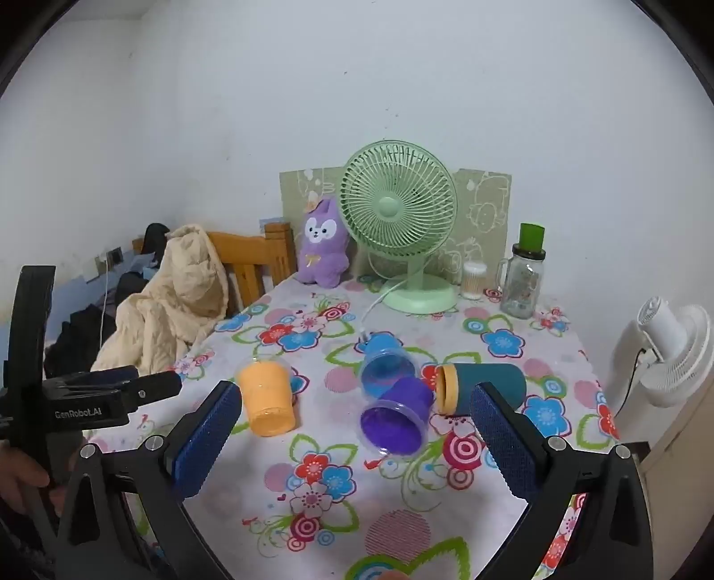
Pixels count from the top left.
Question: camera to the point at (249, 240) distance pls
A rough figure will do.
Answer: 0.78 m or so.

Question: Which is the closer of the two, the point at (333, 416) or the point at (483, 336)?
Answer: The point at (333, 416) sits closer.

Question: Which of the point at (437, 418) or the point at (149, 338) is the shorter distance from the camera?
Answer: It's the point at (437, 418).

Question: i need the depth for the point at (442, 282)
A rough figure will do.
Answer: About 0.62 m from the camera.

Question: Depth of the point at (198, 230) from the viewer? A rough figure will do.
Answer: I'd say 0.81 m.

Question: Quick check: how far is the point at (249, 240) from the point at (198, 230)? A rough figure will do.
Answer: About 0.23 m, straight-line.

